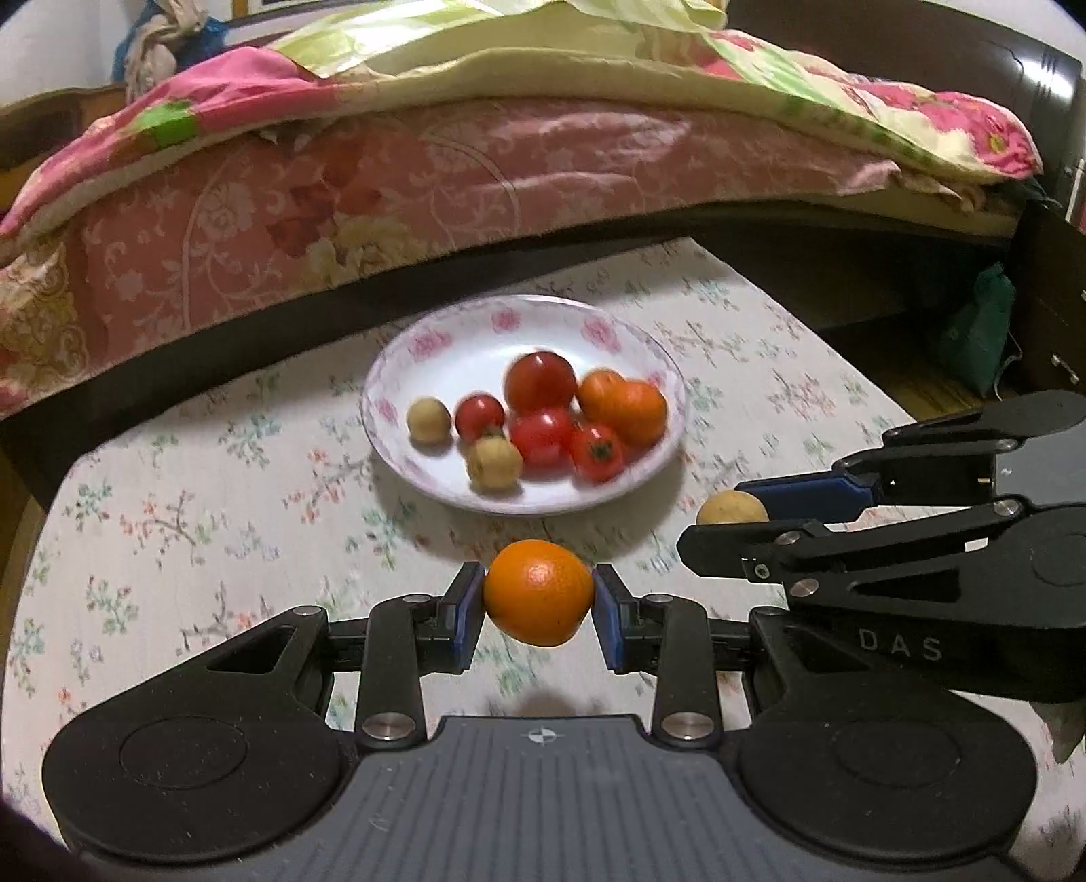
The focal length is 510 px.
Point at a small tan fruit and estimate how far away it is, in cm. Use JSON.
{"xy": [729, 507], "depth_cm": 16.9}
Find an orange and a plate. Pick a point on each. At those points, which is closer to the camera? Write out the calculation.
Orange: pixel (537, 589), depth ≈ 13.6 cm
Plate: pixel (454, 353), depth ≈ 33.0 cm
Comparison: 13.6 < 33.0
Answer: orange
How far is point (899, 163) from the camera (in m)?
0.472
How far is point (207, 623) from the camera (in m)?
0.203
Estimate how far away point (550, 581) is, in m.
0.137
